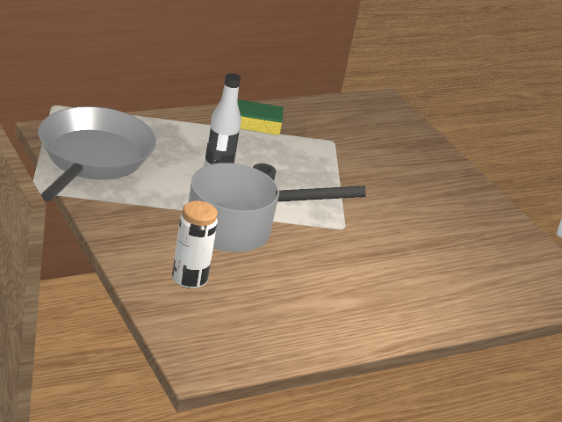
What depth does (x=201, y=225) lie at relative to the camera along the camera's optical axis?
228.9 cm

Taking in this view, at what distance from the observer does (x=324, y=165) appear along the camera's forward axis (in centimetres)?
280.9

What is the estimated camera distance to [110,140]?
108.05 inches

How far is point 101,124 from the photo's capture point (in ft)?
9.09

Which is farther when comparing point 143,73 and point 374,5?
point 374,5

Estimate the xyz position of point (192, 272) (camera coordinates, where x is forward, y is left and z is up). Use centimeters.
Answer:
(234.1, 15.8, -11.1)

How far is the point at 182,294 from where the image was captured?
92.49 inches

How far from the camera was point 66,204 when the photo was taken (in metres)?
2.53

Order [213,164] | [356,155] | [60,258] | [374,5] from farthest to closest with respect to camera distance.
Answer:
[374,5] > [60,258] > [356,155] > [213,164]

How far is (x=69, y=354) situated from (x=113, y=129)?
63.2cm

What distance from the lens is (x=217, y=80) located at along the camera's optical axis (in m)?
3.23

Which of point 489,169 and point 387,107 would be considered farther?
point 489,169

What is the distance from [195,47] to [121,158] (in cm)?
54.8

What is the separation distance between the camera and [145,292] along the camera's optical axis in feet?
7.66

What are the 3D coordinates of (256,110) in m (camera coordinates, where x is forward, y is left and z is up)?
(2.887, 0.053, 0.222)

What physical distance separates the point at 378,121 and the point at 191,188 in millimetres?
691

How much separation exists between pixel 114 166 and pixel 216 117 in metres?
0.22
